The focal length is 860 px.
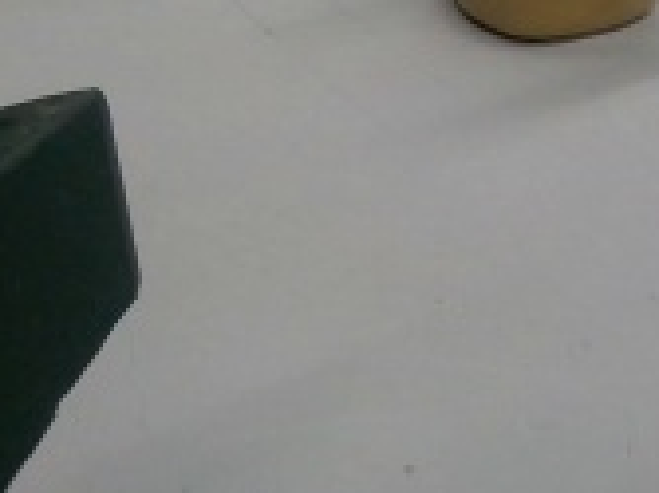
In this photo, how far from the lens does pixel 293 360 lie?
18.6 cm

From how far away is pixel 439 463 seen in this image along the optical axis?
0.536ft

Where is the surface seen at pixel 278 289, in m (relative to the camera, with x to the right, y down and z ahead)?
(-0.010, 0.010, 0.202)

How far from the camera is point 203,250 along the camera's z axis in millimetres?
213

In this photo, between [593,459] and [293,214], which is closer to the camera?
[593,459]

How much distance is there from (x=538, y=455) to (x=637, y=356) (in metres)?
0.035

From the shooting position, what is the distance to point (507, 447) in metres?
0.165

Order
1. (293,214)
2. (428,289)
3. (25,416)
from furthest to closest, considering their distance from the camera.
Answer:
(293,214), (428,289), (25,416)

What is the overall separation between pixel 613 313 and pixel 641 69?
12.0 cm

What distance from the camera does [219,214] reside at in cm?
22.4

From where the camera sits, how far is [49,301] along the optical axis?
0.077 meters

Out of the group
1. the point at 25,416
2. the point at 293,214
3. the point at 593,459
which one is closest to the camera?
the point at 25,416

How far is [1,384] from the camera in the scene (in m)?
0.072

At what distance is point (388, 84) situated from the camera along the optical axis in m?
0.271

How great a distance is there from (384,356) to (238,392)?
30 millimetres

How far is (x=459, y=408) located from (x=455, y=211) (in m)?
0.064

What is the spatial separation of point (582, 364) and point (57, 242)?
0.129 meters

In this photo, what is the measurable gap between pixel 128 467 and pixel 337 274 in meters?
0.062

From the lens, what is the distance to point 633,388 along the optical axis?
173mm

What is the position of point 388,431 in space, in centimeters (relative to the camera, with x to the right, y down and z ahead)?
(1.2, 3.6, 17.0)

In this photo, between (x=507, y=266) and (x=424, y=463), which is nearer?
(x=424, y=463)

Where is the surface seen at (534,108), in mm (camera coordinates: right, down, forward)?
(63, -42, 257)

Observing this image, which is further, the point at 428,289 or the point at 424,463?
the point at 428,289
